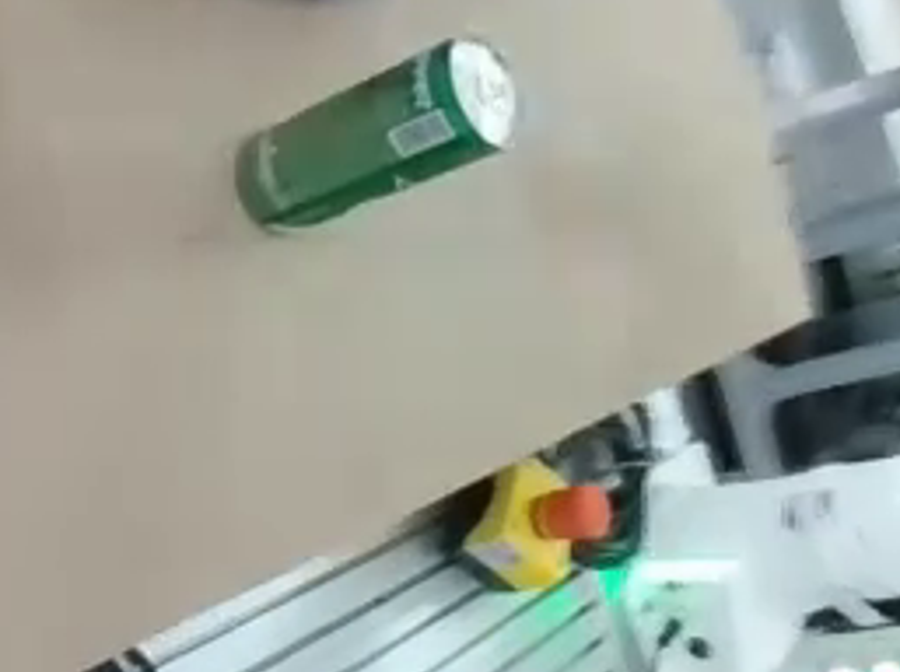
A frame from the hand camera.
- how wide the green can @ 435,113 is?
A. 3.3 centimeters
B. 2.3 centimeters
C. 4.7 centimeters
D. 1.7 centimeters
- C
